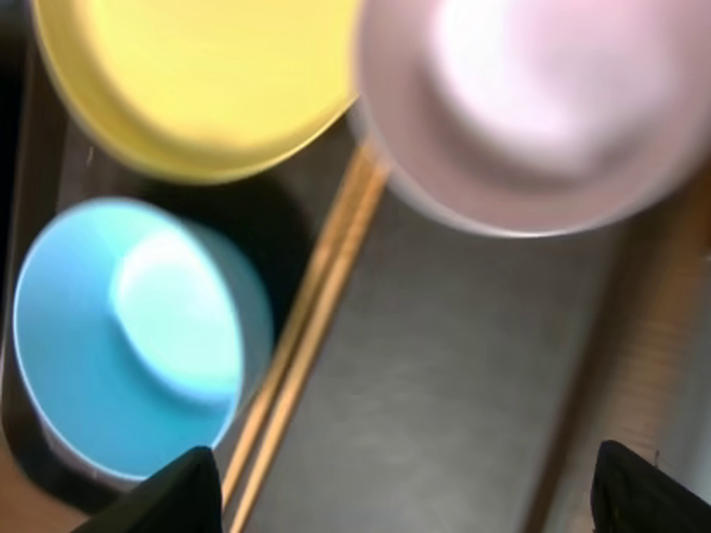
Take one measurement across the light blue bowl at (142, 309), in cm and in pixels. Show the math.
True size ≈ 12.0 cm
Edges: (75, 455), (190, 223)
Apparent size = √((190 - 75)² + (455 - 223)²) = 259 px
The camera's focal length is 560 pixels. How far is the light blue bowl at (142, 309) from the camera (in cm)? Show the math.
Depth = focal length × true size / apparent size = 560 × 12.0 / 259 = 25.9 cm
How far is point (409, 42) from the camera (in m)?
0.204
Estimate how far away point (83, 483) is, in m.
0.312
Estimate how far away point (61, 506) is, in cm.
31.9
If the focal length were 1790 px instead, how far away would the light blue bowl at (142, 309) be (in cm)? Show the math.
Depth = focal length × true size / apparent size = 1790 × 12.0 / 259 = 82.9 cm
